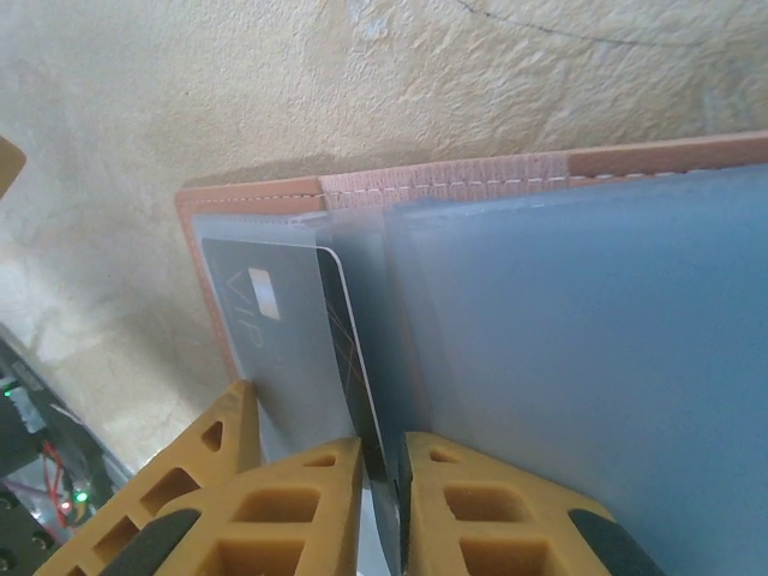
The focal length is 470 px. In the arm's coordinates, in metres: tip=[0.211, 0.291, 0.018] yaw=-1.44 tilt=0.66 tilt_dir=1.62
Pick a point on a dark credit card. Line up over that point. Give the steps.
Dark credit card: at (354, 384)
Going straight down, the gripper lands at: (384, 455)
Error right in the image ≈ -0.005 m
Error up in the image ≈ 0.016 m
Image right, in the arm's axes = (cos(yaw), sin(yaw)) = (cos(-1.44), sin(-1.44)) = (0.130, -0.991)
Image up, in the arm's axes = (-sin(yaw), cos(yaw)) = (0.991, 0.130)
Move = error right × image right + error up × image up = -0.005 × (0.130, -0.991) + 0.016 × (0.991, 0.130) = (0.015, 0.007) m
New position = tip + move = (0.211, 0.291) + (0.015, 0.007) = (0.226, 0.298) m
Distance to move = √(0.015² + 0.007²) = 0.017 m
Lined up before the move (within 0.02 m)? 0.017 < 0.02, so yes
